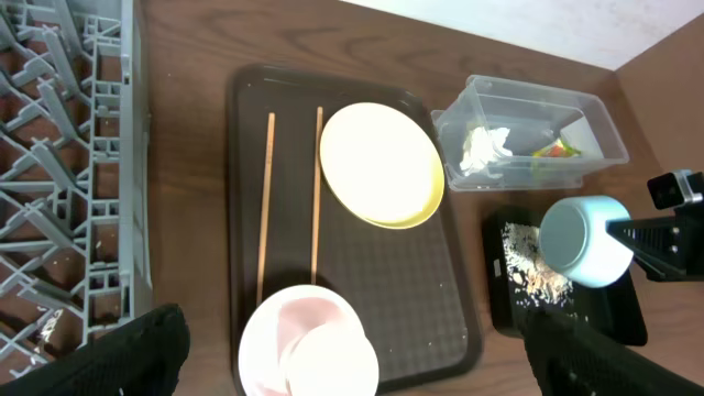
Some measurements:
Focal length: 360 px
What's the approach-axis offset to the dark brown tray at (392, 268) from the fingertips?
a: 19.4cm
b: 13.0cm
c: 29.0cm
c
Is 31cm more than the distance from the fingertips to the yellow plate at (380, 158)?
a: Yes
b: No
b
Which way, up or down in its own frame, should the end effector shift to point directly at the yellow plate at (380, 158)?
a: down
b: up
a
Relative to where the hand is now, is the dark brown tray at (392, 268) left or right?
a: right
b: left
a
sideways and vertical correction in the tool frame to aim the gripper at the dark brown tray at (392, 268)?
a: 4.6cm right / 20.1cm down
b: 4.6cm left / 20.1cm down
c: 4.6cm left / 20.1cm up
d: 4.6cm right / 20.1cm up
a
